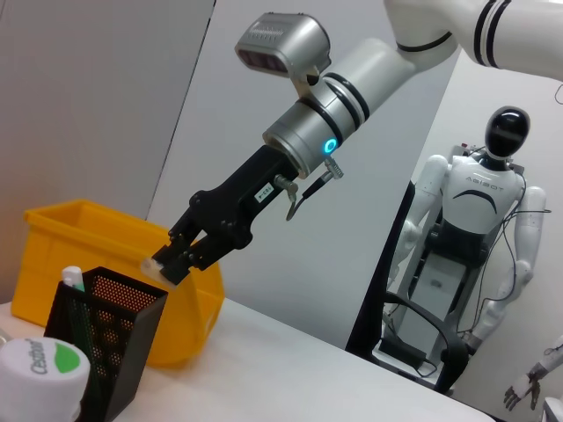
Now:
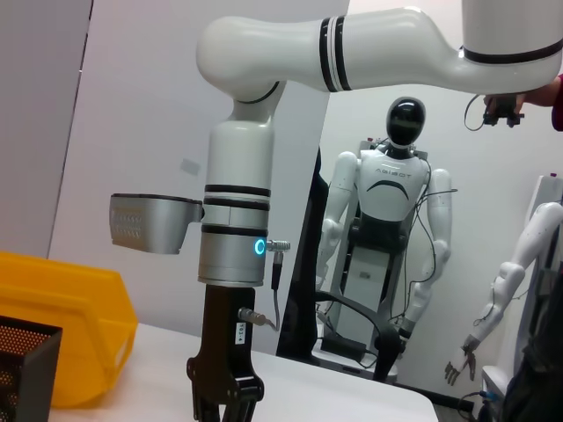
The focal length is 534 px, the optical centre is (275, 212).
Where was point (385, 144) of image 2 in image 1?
[481, 153]
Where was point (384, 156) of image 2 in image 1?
[478, 164]
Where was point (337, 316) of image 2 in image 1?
[400, 320]
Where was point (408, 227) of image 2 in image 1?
[491, 242]
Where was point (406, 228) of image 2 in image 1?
[489, 242]
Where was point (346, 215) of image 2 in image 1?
[426, 220]
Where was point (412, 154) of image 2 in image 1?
[507, 167]
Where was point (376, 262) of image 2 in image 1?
[451, 272]
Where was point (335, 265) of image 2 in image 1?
[406, 269]
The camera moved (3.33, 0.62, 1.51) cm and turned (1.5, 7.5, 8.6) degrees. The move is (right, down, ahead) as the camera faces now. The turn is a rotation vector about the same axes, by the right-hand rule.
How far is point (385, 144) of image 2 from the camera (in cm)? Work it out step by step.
Same point in image 1: (481, 153)
Lens distortion: small
Without the rotation = (481, 153) rotated by (-1.5, -7.5, -8.6) degrees = (394, 145)
Parallax in x = 394 - 385 = 9 px, too small to triangulate
Depth ~ 236.9 cm
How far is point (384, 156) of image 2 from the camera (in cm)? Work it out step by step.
Same point in image 1: (478, 164)
Lens distortion: small
Without the rotation = (478, 164) rotated by (-1.5, -7.5, -8.6) degrees = (393, 156)
Parallax in x = 393 - 384 = 9 px, too small to triangulate
Depth ~ 232.3 cm
